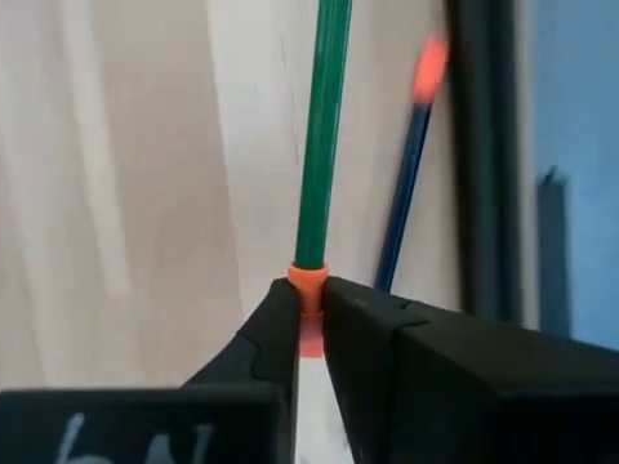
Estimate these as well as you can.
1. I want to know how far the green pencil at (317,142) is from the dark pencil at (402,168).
9 cm
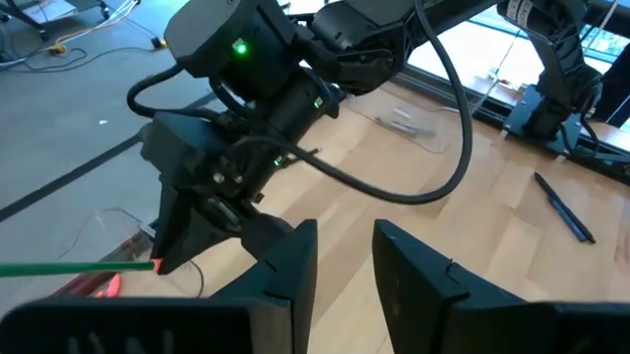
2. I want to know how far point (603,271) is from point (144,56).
286 cm
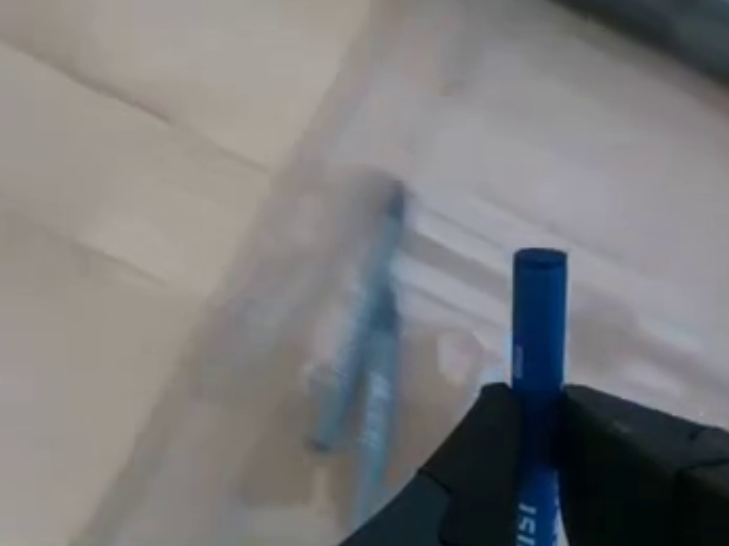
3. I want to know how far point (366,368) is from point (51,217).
11 cm
